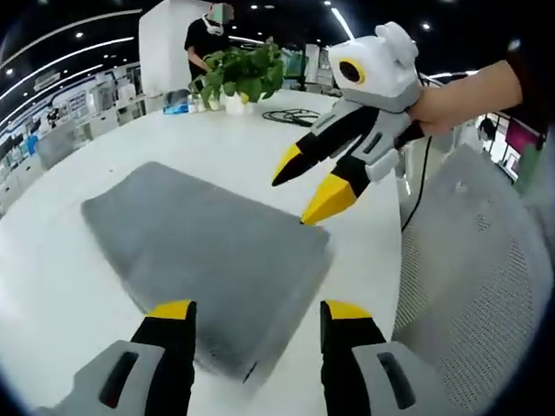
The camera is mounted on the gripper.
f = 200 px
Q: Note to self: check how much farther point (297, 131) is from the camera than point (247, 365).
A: About 42.1 cm.
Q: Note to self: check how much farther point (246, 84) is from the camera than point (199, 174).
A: About 24.0 cm.
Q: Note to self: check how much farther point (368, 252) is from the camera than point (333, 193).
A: About 6.6 cm.
